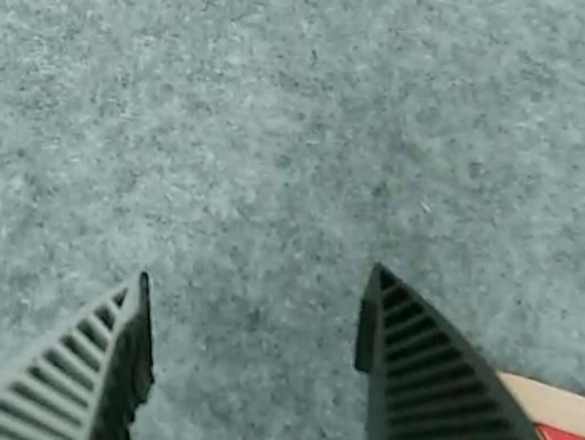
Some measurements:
What's the z-distance of the spot at pixel column 219, row 233 from the camera? Answer: 17.3 centimeters
Work out whether the spot at pixel column 82, row 209 or the spot at pixel column 305, row 47 is the more distant one. Answer: The spot at pixel column 305, row 47
From the camera, how far is the spot at pixel column 480, row 292? Answer: 18.3 centimeters
